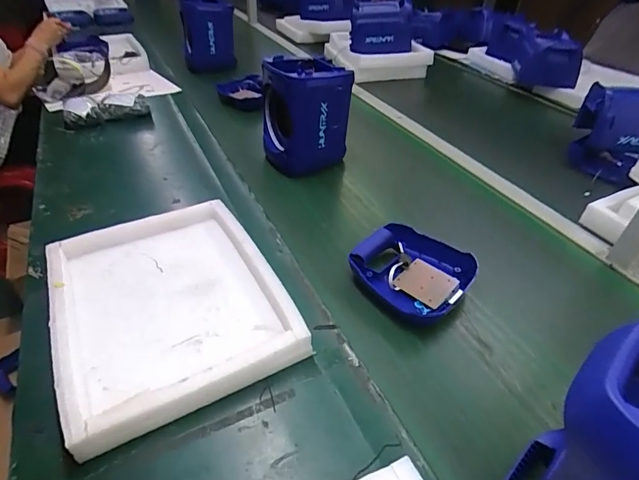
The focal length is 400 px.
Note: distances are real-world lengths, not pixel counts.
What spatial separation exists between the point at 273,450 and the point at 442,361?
10.19 inches

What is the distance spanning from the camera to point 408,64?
1491 mm

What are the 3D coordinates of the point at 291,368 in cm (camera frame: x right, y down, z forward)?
(-3.7, 16.8, 52.4)

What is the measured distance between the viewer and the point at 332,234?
2.455 ft

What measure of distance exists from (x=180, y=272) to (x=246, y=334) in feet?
0.519

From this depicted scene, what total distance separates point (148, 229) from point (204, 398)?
0.334 m

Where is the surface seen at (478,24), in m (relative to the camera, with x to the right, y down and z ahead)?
(0.695, -0.938, 1.747)

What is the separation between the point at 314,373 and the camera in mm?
516

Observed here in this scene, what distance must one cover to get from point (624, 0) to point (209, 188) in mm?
1490

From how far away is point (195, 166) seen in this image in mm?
906

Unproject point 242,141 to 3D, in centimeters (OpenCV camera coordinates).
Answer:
(-21.6, -27.8, 112.9)

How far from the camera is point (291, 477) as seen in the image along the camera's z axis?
0.422 meters

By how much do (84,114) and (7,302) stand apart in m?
1.052

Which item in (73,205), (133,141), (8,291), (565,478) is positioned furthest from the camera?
(8,291)

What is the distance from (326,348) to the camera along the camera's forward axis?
1.795 ft

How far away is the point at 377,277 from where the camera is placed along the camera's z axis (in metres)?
0.637

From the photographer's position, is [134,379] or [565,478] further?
[134,379]

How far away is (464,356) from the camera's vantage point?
1.838ft

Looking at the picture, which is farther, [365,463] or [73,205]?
[73,205]

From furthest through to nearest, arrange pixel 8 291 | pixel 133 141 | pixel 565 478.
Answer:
pixel 8 291
pixel 133 141
pixel 565 478

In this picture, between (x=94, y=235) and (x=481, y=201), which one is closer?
(x=94, y=235)

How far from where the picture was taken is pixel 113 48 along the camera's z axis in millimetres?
1601

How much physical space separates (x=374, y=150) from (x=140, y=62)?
3.024 feet
